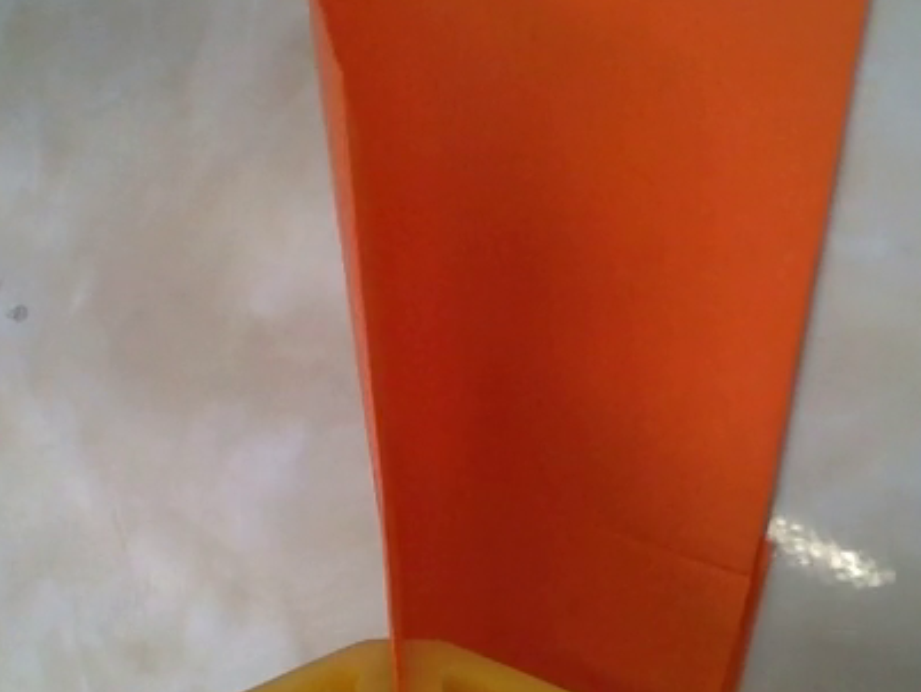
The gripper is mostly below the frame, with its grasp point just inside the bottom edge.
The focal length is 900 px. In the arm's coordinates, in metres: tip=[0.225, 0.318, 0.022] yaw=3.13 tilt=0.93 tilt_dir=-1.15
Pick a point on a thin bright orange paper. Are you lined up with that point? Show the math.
Thin bright orange paper: at (592, 10)
Going straight down, the gripper lands at: (469, 686)
Gap right in the picture ≈ 0.024 m
Gap up in the picture ≈ 0.082 m
Picture right, in the arm's axes = (cos(yaw), sin(yaw)) = (cos(3.13), sin(3.13)) = (-1.000, 0.012)
Picture up, in the arm's axes = (-sin(yaw), cos(yaw)) = (-0.012, -1.000)
Move = gap right × picture right + gap up × picture up = 0.024 × (-1.000, 0.012) + 0.082 × (-0.012, -1.000) = (-0.025, -0.082) m
Target = tip + move = (0.225, 0.318) + (-0.025, -0.082) = (0.200, 0.236) m
Length of the move = √((-0.025)² + (-0.082)²) = 0.086 m
Lined up (within 0.02 m)? 0.086 ≥ 0.02, so no
